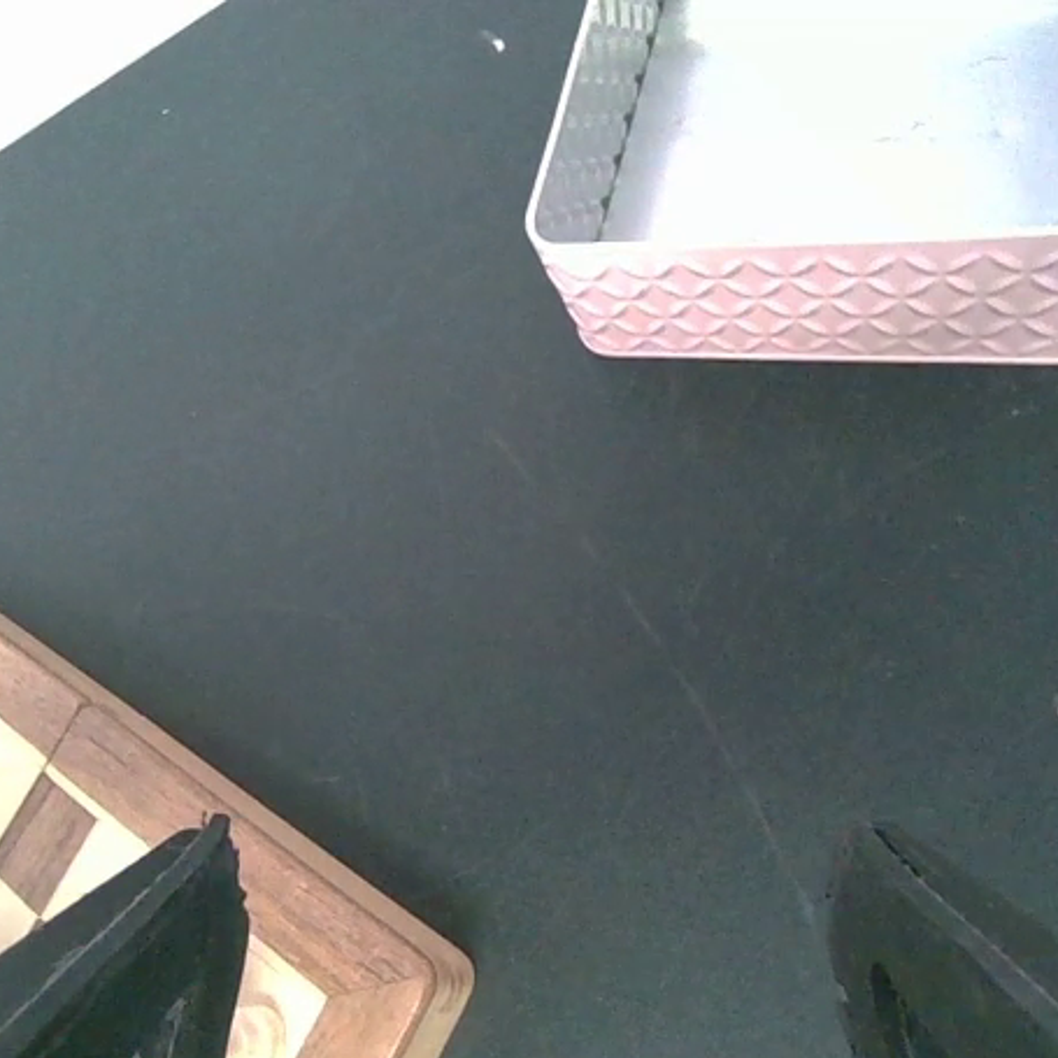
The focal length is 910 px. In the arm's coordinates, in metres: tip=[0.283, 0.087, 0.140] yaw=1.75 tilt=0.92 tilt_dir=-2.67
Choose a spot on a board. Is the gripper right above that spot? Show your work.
Board: at (31, 784)
Going straight down, the gripper lands at: (741, 923)
Error right in the image ≈ -0.203 m
Error up in the image ≈ 0.039 m
Image right, in the arm's axes = (cos(yaw), sin(yaw)) = (cos(1.75), sin(1.75)) = (-0.178, 0.984)
Image up, in the arm's axes = (-sin(yaw), cos(yaw)) = (-0.984, -0.178)
Move = error right × image right + error up × image up = -0.203 × (-0.178, 0.984) + 0.039 × (-0.984, -0.178) = (-0.002, -0.207) m
New position = tip + move = (0.283, 0.087) + (-0.002, -0.207) = (0.281, -0.120) m
Distance to move = √((-0.002)² + (-0.207)²) = 0.207 m
Lined up (within 0.02 m)? 0.207 ≥ 0.02, so no
